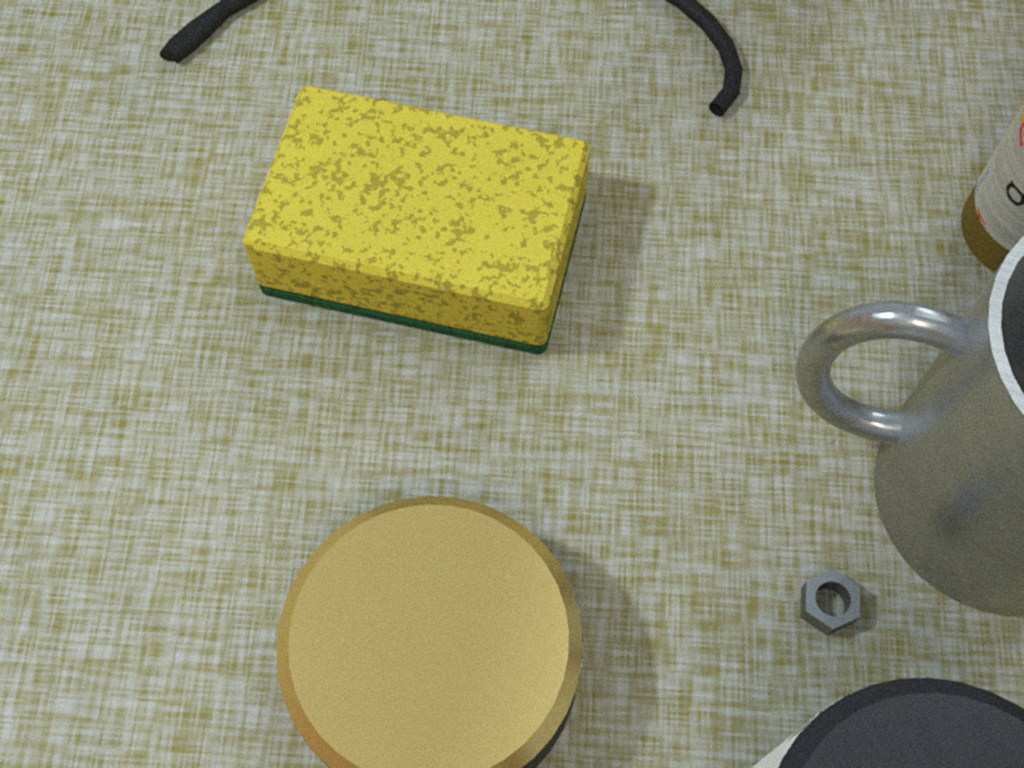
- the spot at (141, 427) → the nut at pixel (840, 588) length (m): 0.226
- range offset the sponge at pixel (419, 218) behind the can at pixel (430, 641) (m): 0.056
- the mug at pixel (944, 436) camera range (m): 0.340
